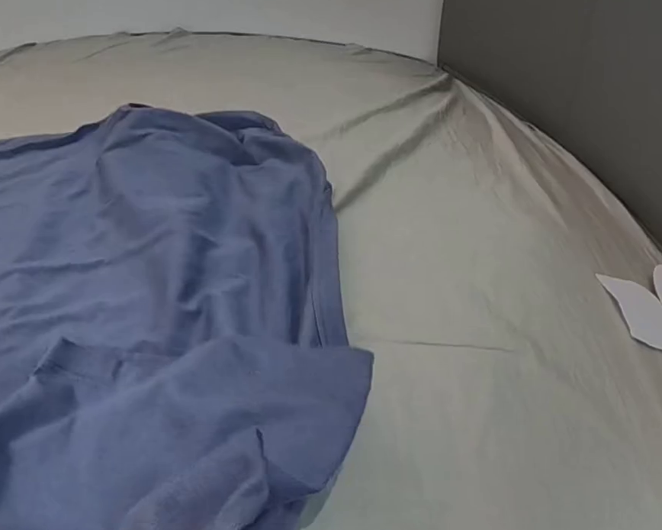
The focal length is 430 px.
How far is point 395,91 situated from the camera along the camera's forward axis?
820 millimetres

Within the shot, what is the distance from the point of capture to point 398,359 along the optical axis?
0.867 ft

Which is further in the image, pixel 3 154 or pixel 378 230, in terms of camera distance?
pixel 3 154

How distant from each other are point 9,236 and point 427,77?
1.02m

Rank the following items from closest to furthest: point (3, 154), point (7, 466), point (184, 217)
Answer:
point (7, 466) → point (184, 217) → point (3, 154)

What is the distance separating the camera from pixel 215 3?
1.20m

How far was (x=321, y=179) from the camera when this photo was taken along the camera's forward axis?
39.4cm

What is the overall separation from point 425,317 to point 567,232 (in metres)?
0.28

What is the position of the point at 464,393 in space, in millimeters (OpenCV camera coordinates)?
(84, 73, 253)

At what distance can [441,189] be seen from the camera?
476 mm

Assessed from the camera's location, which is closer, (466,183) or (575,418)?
(575,418)

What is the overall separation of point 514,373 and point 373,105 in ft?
1.78

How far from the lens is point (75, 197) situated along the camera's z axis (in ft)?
1.14

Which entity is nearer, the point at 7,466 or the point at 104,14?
the point at 7,466

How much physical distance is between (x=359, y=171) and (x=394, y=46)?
1106 mm

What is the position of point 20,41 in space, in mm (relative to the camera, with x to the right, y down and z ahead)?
(-937, -835, 1104)

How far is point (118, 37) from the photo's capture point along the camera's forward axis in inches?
44.56

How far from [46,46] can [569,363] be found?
1.51m

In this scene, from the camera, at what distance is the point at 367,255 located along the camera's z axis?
34.4cm

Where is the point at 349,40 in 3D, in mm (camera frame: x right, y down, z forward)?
(99, -731, 1334)

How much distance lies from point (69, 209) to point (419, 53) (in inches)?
53.08

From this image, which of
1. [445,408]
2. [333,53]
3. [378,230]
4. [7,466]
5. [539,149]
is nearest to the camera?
[7,466]

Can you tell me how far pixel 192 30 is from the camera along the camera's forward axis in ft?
4.05
